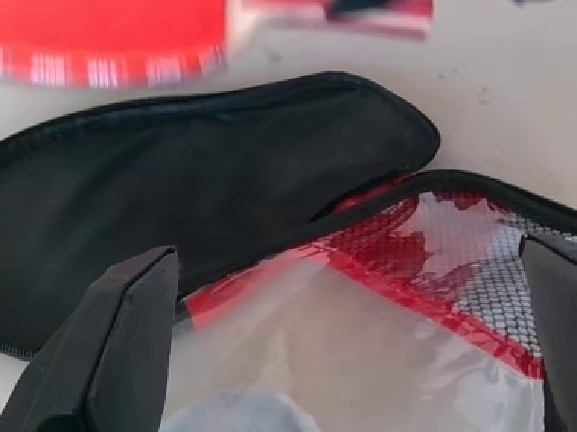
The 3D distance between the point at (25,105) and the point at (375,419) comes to 29.8 cm.
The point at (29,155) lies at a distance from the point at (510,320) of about 28.2 cm.
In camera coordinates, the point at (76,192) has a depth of 34.4 cm.
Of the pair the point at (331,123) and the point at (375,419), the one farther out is the point at (331,123).
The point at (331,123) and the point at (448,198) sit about 9.4 cm from each other.
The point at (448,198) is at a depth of 33.7 cm.
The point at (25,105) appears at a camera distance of 40.0 cm.
